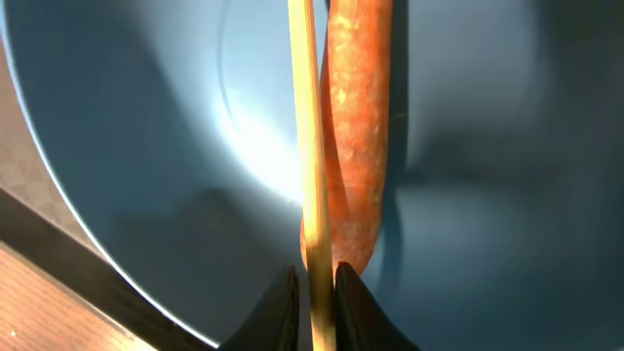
Camera-to-surface at (346, 316) range?
Answer: Looks like 0.068 meters.
Say how far the surface at (148, 169) is from the surface at (534, 226).
Answer: About 0.138 meters apart.
Give me the direct distance from the surface at (286, 332) to the surface at (280, 123).
Answer: Best guess: 0.082 meters.
